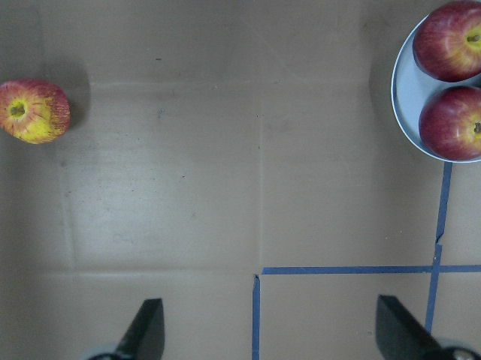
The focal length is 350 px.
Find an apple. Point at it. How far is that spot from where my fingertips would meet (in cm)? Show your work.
Where the fingertips would meet: pixel (267, 305), depth ≈ 16.0 cm
Apple: pixel (34, 105), depth ≈ 35.5 cm
Forward = object depth − fingertip depth = 35.5 − 16.0 = 19.5 cm
Right of the fingertips ≈ -22.4 cm
Down from the fingertips ≈ -13.4 cm
Distance = √(forward² + right² + down²) = √(19.5² + (-22.4)² + (-13.4)²) = 32.6 cm
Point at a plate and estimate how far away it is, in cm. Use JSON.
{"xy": [413, 86], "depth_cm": 40.3}
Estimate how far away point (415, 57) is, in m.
0.377
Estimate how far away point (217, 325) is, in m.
0.477
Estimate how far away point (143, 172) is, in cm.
43.4
